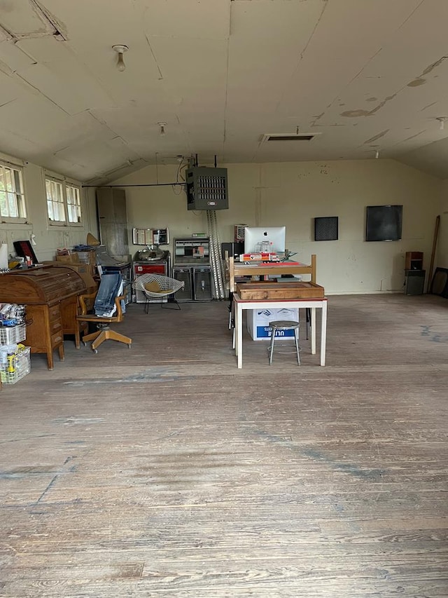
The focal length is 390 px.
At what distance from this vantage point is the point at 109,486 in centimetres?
219

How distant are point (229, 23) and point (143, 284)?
15.4 ft

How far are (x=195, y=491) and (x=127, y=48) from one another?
10.6 feet

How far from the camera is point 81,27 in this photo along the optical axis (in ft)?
8.99

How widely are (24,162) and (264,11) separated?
3835 mm

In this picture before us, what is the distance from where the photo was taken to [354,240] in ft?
27.6

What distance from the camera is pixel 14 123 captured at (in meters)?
4.08

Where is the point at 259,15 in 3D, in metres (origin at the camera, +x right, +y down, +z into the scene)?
(0.24, -1.96, 2.68)

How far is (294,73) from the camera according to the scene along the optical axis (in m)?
3.65

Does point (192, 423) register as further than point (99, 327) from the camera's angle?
No

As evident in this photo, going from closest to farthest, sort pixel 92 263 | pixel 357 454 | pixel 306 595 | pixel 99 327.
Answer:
pixel 306 595
pixel 357 454
pixel 99 327
pixel 92 263

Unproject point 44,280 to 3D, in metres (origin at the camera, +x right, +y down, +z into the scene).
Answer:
(-1.98, -0.21, 4.27)

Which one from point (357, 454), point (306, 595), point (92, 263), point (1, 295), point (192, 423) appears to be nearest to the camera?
point (306, 595)

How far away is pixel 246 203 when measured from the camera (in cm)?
829

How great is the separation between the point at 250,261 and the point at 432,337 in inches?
102

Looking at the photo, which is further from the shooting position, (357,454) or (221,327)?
(221,327)

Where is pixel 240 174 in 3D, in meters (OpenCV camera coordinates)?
(0.35, -2.64, 8.23)

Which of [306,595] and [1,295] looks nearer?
[306,595]

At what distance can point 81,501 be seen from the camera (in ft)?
6.83

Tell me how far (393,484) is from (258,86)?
12.2ft

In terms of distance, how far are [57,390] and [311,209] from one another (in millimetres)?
6445

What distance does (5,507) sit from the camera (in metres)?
2.05

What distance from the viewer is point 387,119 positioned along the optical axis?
5.28 m
